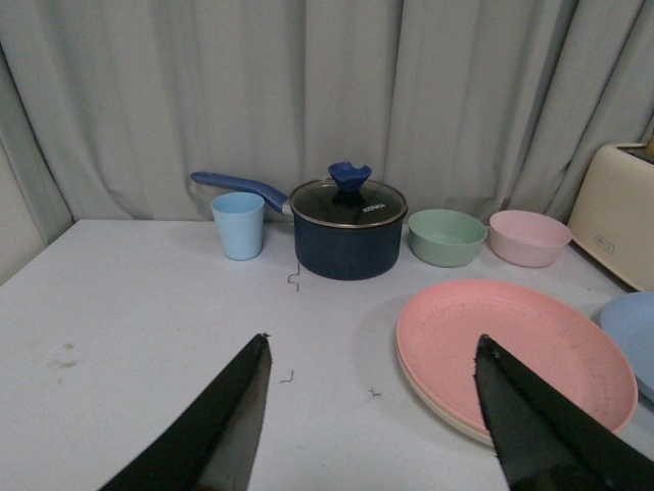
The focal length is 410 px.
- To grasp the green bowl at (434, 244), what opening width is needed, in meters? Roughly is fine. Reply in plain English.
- 0.11 meters or so.
